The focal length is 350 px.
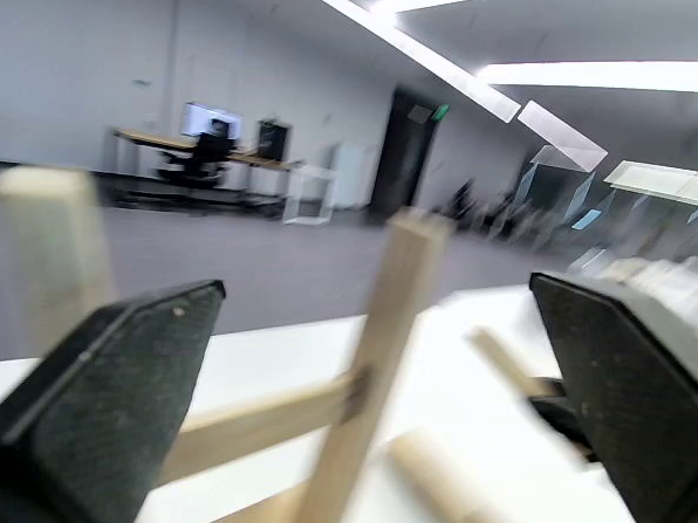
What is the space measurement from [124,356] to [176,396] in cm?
1.9

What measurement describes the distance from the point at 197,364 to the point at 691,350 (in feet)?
0.32

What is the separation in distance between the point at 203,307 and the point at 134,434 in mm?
31

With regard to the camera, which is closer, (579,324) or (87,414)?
(87,414)

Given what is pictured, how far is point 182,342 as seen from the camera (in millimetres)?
76

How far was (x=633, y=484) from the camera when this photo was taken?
0.06 meters

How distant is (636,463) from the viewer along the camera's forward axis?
0.06m

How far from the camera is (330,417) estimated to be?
0.583ft

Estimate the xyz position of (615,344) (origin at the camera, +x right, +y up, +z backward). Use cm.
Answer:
(5.0, -1.6, -6.6)

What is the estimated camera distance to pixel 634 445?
0.06 m

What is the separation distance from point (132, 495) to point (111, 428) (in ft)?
0.05

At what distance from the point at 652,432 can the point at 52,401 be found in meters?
0.09

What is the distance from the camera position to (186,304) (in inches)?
3.05

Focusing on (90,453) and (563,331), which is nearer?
(90,453)

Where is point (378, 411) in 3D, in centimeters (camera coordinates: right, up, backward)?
(1.6, -8.0, -18.7)

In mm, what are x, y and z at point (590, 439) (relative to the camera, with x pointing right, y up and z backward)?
(52, -38, -74)

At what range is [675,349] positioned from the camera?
2.26 inches

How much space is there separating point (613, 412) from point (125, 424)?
0.291ft

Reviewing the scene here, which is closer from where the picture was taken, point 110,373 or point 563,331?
point 110,373

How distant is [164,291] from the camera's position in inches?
3.05

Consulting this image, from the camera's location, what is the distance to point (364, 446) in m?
0.19
